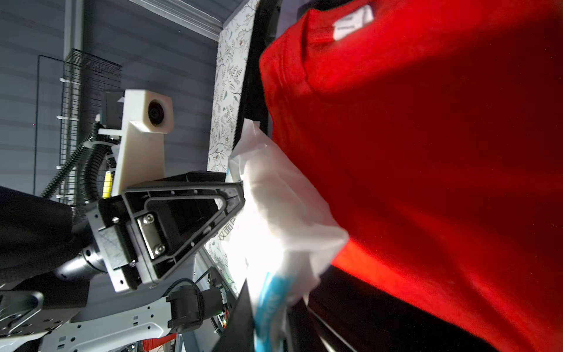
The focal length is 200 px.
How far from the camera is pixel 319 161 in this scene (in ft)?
0.55

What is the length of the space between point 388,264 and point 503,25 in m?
0.12

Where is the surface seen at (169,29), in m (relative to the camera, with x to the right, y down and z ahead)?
(-0.332, -0.437, 0.645)

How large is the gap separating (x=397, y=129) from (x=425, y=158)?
2.3cm

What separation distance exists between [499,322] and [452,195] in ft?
0.18

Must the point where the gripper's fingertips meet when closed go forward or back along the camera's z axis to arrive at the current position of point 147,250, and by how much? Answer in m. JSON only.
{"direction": "forward", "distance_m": 0.038}

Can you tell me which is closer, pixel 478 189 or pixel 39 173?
pixel 478 189

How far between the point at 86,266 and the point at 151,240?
94 mm

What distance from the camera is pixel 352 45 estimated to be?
14.2 centimetres

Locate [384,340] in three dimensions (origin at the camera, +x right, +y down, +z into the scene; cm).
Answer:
(7.4, 10.3, 12.9)

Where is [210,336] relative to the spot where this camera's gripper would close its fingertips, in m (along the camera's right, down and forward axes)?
(-0.189, 0.431, 0.522)

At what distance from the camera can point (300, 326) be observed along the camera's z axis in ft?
0.21

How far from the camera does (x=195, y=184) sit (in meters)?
0.14

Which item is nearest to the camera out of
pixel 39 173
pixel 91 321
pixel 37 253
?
pixel 37 253

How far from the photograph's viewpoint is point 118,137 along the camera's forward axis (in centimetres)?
16.1

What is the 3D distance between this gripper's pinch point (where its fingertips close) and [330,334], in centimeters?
8.6

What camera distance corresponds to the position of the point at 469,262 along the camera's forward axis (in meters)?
0.09

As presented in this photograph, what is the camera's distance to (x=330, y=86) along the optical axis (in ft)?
0.53

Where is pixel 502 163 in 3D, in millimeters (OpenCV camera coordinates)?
(104, -4, 89)

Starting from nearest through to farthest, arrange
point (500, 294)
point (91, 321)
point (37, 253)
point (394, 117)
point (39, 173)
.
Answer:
point (500, 294) → point (394, 117) → point (37, 253) → point (91, 321) → point (39, 173)

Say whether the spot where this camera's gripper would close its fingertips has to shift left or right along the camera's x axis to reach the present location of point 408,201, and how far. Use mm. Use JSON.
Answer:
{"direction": "right", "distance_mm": 81}

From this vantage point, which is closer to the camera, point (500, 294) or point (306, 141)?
point (500, 294)

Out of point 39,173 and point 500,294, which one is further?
point 39,173

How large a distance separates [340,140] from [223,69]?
60.2cm

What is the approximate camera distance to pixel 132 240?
5.36 inches

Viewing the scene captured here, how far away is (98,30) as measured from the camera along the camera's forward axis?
55.0 centimetres

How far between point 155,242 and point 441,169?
179 millimetres
